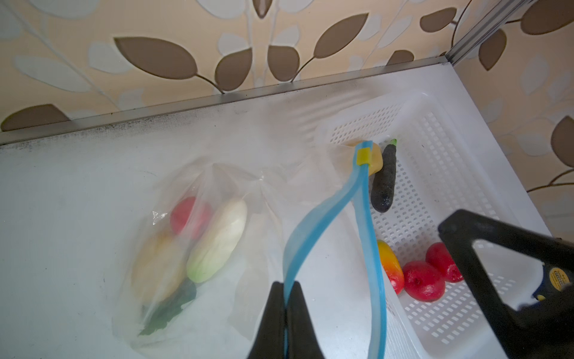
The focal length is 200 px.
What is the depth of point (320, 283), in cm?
34.8
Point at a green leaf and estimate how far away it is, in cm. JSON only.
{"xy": [169, 307], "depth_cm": 29.0}
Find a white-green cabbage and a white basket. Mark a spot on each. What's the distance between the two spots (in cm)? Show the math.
White-green cabbage: at (219, 239), depth ~ 29.1 cm
White basket: at (450, 173), depth ~ 37.7 cm
Offset in the image plane ~ 41.7 cm
Depth offset = 37.7 - 29.1 = 8.6 cm
Total distance = sqrt(offset in the image plane**2 + depth offset**2) = sqrt(41.7**2 + 8.6**2) = 42.6 cm
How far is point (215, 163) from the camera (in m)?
0.373
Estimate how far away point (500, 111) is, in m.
0.546
